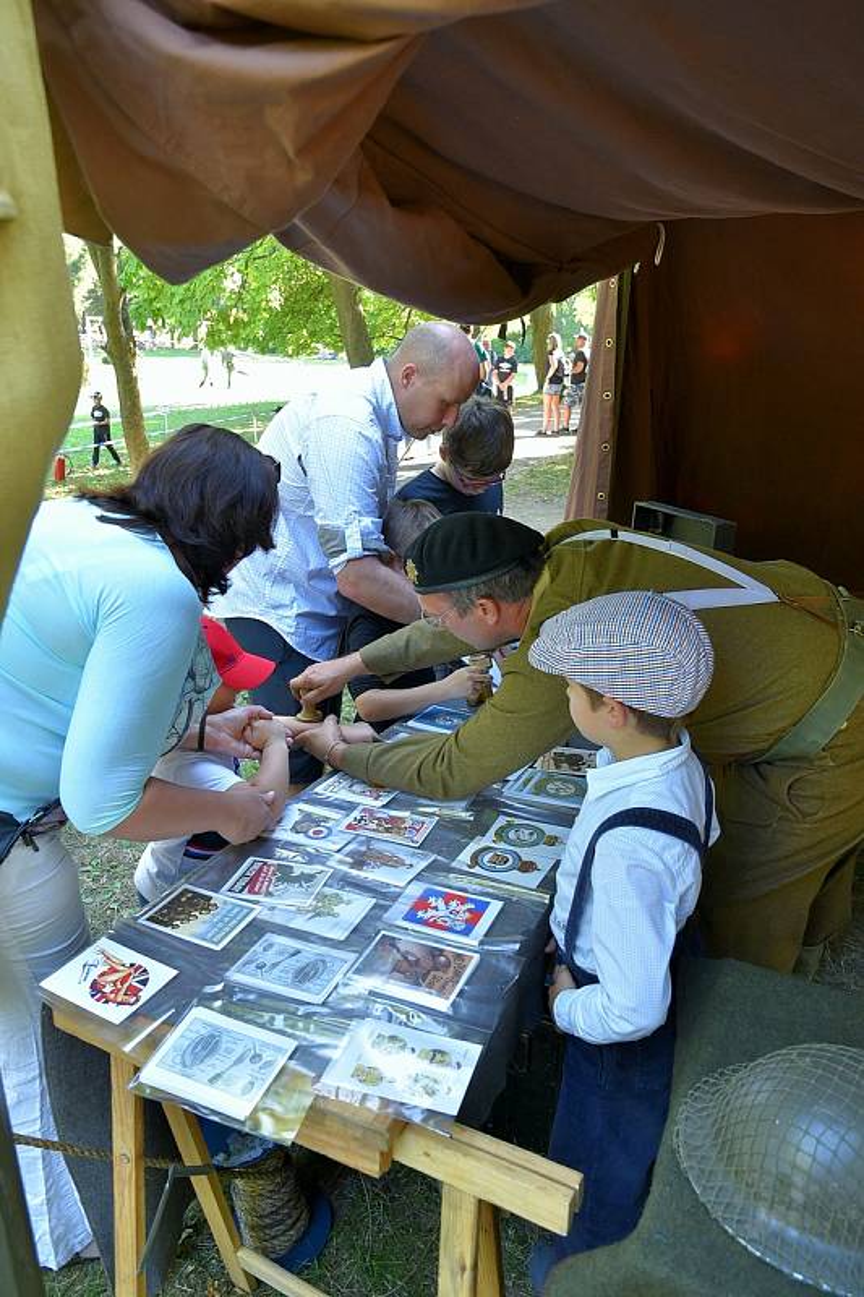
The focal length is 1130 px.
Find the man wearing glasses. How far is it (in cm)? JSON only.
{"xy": [469, 462], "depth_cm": 286.0}
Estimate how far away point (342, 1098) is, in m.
1.48
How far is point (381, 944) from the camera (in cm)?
171.3
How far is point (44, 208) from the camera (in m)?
1.08
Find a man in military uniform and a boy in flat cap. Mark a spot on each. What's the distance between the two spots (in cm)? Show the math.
Man in military uniform: pixel (735, 723), depth ≈ 202.0 cm
Boy in flat cap: pixel (621, 892), depth ≈ 160.2 cm
Gap across the image ≈ 34.6 cm
Depth gap = 202.0 - 160.2 = 41.8 cm
Total distance = sqrt(gap across the image^2 + depth gap^2) = sqrt(34.6^2 + 41.8^2) = 54.3 cm
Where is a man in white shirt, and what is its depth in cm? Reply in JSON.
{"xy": [341, 509], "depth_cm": 257.5}
